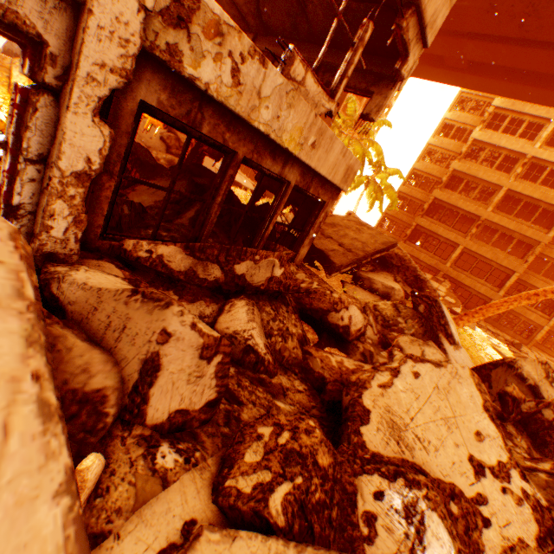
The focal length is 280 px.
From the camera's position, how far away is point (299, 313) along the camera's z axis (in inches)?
185

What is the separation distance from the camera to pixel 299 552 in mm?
1649

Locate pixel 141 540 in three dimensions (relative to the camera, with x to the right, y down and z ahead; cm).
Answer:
(-87, 169, 178)

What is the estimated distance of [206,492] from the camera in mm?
2137

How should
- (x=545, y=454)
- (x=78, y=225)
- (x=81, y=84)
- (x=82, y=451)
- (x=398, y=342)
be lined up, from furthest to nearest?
(x=398, y=342)
(x=545, y=454)
(x=78, y=225)
(x=81, y=84)
(x=82, y=451)

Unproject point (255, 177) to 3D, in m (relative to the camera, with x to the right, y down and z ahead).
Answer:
(-0.58, -2.73, 7.64)

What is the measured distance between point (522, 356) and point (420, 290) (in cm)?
1621

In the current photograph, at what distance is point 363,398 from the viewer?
289 centimetres

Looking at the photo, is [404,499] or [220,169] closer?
[404,499]

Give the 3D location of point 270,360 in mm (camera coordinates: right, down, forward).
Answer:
(-83, 1065, 3533)

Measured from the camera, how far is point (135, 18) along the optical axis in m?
2.16

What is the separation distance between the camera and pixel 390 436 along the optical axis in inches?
104

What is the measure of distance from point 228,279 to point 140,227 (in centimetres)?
169

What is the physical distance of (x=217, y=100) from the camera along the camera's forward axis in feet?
10.0

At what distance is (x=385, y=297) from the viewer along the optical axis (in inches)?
370

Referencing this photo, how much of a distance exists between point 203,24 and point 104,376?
3211 mm

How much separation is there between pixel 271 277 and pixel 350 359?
1812 millimetres

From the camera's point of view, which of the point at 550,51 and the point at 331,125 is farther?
the point at 331,125

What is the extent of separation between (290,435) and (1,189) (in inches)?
128

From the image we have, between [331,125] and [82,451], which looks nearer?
[82,451]

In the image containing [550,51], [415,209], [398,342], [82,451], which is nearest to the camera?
[82,451]

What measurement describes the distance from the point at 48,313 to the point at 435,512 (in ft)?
11.2

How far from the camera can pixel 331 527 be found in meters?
1.96
